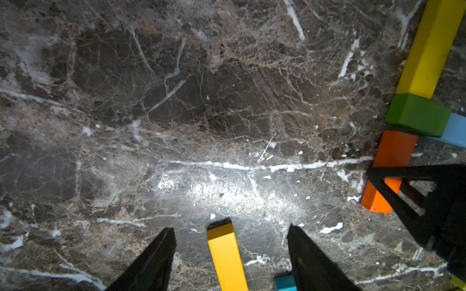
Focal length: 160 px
Query: From where the fingers are now, what move reaches the blue block seen at column 284, row 281? Give all three directions.
Options: left: 6.8 cm, down: 14.8 cm and forward: 4.5 cm | left: 6.8 cm, up: 14.8 cm and forward: 4.5 cm | right: 6.8 cm, up: 14.8 cm and forward: 4.5 cm | right: 6.8 cm, down: 14.8 cm and forward: 4.5 cm
Result: right: 6.8 cm, down: 14.8 cm and forward: 4.5 cm
Query: Is the orange block seen at column 397, row 144 rightward of where the gripper currently is?
Options: No | Yes
Result: Yes
Query: side-to-side offset of the green block seen at column 413, row 112 from fingertips
Options: right: 19.4 cm | left: 19.4 cm
Result: right: 19.4 cm
Query: left/right distance from the fingertips to the yellow block seen at column 220, row 235
Result: Left: 0.9 cm
Query: how far is the orange block seen at column 397, row 144 in front of gripper along the direction its pointing
Options: 5.2 cm | 17.0 cm | 9.4 cm
Result: 9.4 cm
Query: How much more must the gripper move forward for its fingers to be level with the yellow block seen at column 220, row 235?
Options: 2.7 cm | 4.8 cm
Result: 4.8 cm
Query: Tell me how much farther the gripper must advance to line up with the green block seen at column 413, row 112.
Options: 5.8 cm | 10.4 cm
Result: 10.4 cm
